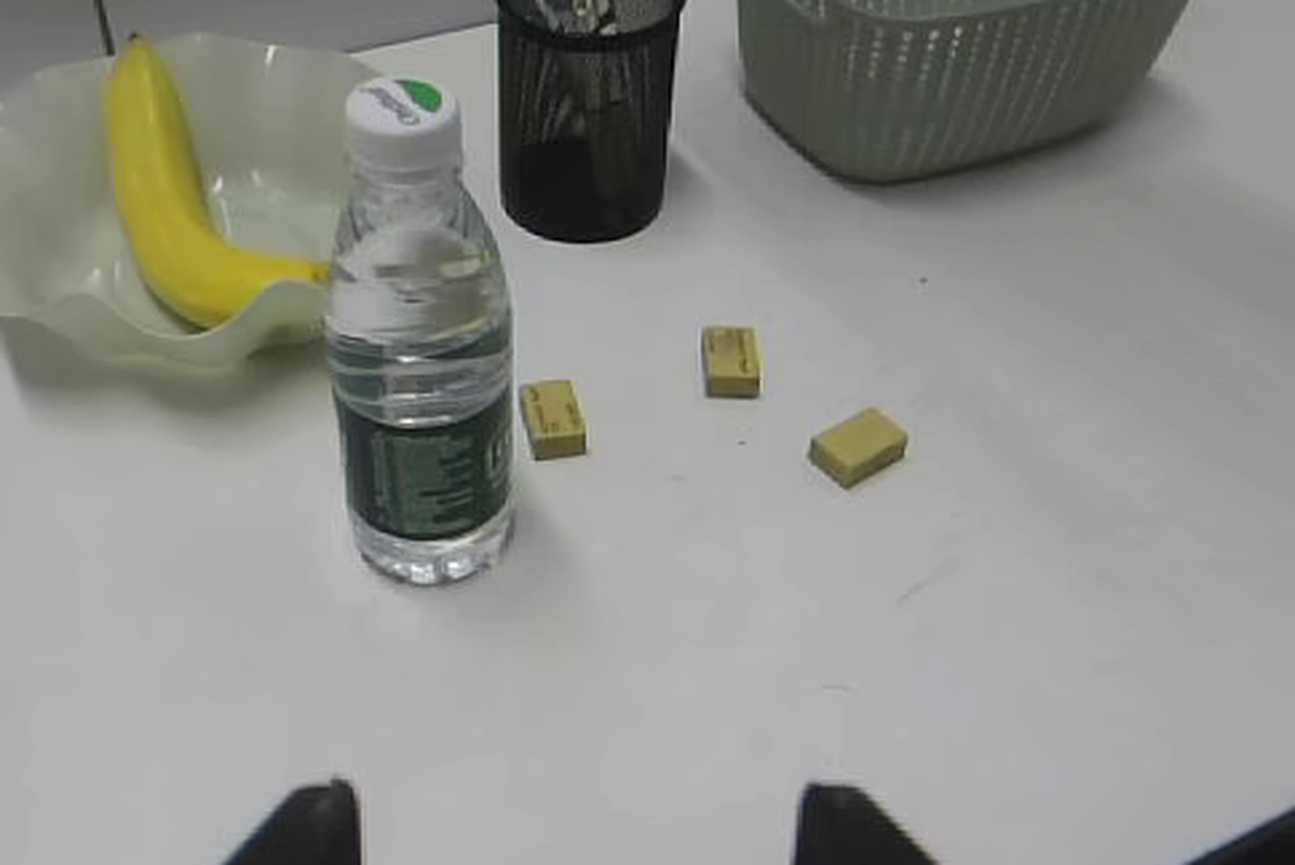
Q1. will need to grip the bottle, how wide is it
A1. Approximately 2.2in.

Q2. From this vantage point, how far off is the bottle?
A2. Approximately 14.9in.

